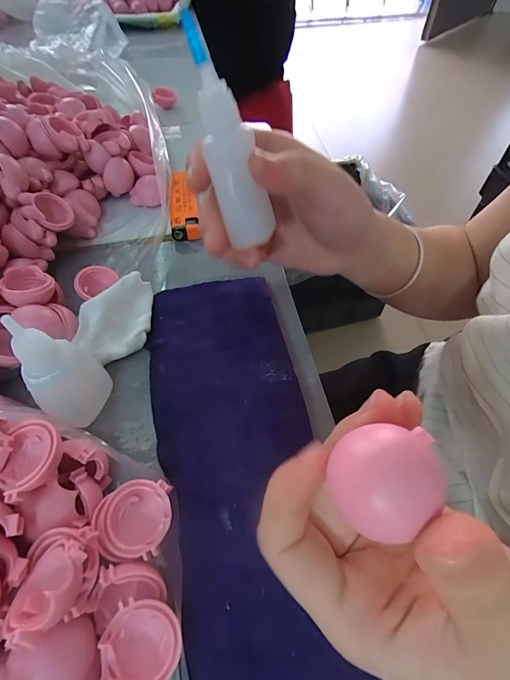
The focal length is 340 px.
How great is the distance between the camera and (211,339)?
22.0 centimetres

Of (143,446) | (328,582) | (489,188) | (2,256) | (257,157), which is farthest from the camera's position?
(489,188)

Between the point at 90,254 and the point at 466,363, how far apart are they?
0.294 m

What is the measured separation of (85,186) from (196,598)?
29.9cm

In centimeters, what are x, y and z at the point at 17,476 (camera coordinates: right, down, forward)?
(-9.9, 5.7, 14.3)

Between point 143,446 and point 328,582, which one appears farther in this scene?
point 143,446

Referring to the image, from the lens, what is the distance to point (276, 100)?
3.884ft

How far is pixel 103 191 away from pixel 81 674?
31.1cm

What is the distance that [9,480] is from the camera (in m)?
0.141

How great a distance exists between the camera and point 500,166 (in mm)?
1302

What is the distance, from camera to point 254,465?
0.174m

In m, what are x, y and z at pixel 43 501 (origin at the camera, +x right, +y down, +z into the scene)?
(-0.090, 0.068, 0.145)

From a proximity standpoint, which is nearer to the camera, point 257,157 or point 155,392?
point 257,157

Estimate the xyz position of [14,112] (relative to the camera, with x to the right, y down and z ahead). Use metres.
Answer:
(-0.200, -0.189, 0.286)

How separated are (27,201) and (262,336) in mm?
184

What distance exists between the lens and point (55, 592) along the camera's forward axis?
0.378ft

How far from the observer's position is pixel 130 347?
214 mm

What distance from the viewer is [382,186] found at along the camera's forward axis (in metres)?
1.031

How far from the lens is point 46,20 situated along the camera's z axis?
455 millimetres

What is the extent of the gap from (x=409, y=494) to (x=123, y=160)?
315 mm

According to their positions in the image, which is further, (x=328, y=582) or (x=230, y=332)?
(x=230, y=332)

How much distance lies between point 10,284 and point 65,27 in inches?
19.07

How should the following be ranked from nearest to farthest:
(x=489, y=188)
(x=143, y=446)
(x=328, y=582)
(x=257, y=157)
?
(x=328, y=582) → (x=257, y=157) → (x=143, y=446) → (x=489, y=188)
